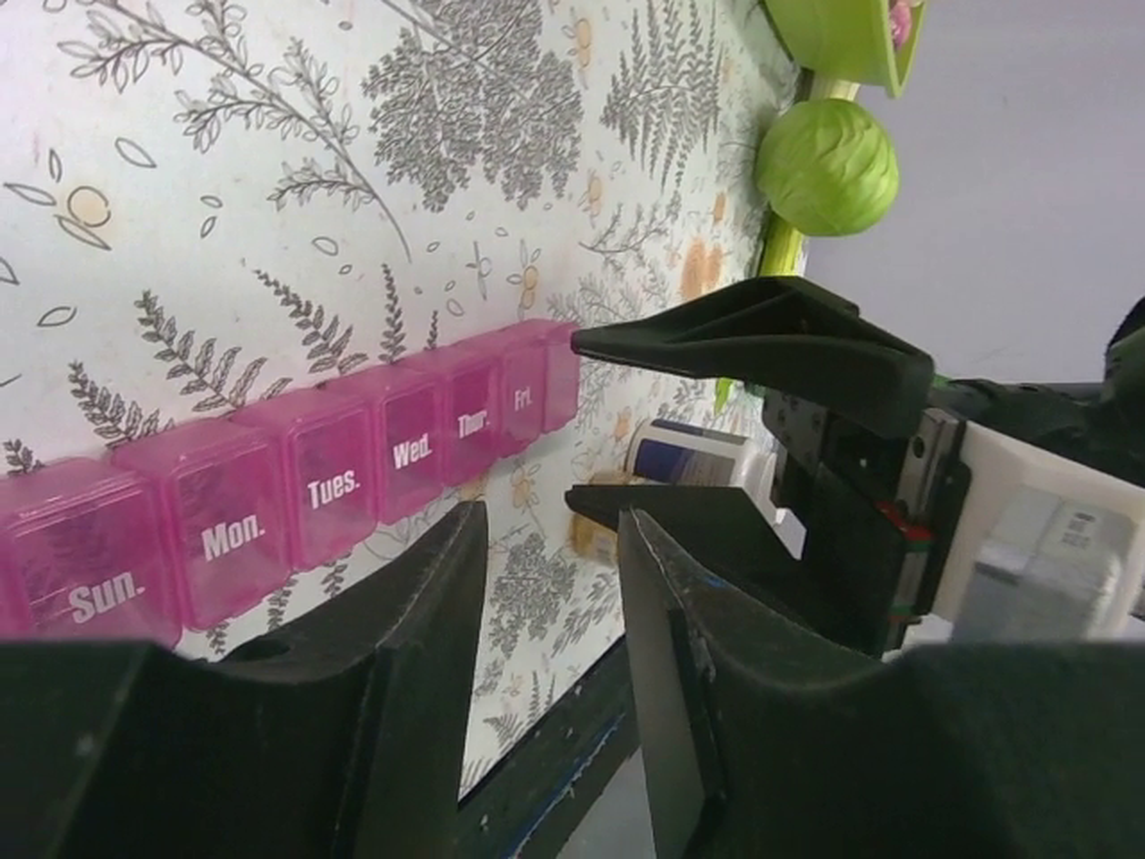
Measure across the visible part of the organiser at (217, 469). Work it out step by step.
Physical size: about 4.2 cm
Edges: (182, 426), (260, 599)
Size in the image = sqrt((260 - 182)^2 + (599 - 426)^2) = 190 px
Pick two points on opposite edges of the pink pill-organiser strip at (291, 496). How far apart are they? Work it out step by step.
Physical size: about 4.1 cm
Edges: (263, 402), (312, 566)
Size in the image = sqrt((312 - 263)^2 + (566 - 402)^2) = 171 px
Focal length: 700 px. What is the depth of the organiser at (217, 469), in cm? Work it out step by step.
Depth = focal length * physical size / size in the image = 700 * 4.2 / 190 = 15.5 cm
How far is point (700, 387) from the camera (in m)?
0.503
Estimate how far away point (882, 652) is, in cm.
21.0
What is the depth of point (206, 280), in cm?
15.4
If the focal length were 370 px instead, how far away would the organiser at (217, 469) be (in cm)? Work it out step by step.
Depth = focal length * physical size / size in the image = 370 * 4.2 / 190 = 8.2 cm
